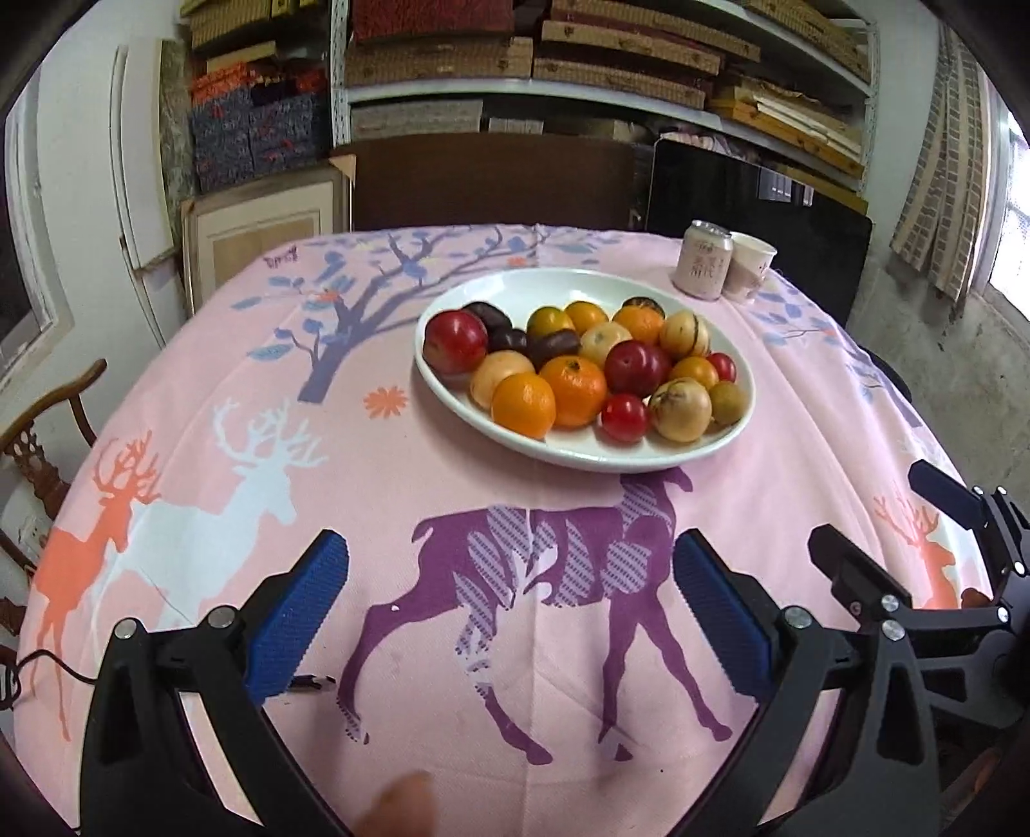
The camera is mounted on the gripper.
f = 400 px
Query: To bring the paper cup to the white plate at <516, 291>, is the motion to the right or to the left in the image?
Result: left
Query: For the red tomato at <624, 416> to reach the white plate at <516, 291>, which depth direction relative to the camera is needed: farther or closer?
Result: farther
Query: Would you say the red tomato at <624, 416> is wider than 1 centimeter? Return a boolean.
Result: true
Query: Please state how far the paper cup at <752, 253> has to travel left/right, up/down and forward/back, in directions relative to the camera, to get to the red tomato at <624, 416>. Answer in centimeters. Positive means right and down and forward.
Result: (-23.8, 20.9, -16.9)
